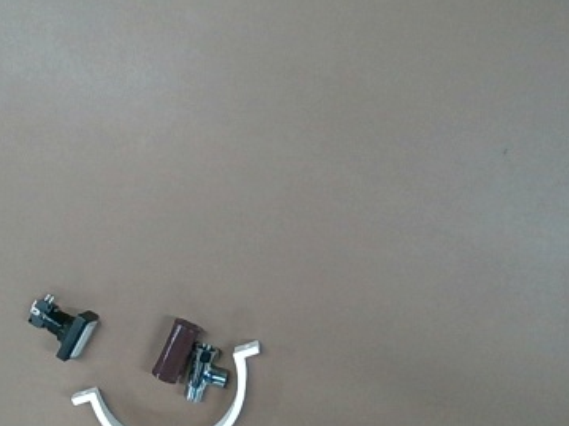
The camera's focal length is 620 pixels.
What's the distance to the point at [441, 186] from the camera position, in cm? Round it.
63 cm
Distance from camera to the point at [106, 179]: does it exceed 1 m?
No
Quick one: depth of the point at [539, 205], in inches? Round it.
25 in
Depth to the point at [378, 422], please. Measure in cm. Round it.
64 cm
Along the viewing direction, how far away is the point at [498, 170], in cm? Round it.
64 cm
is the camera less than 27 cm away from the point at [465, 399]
No
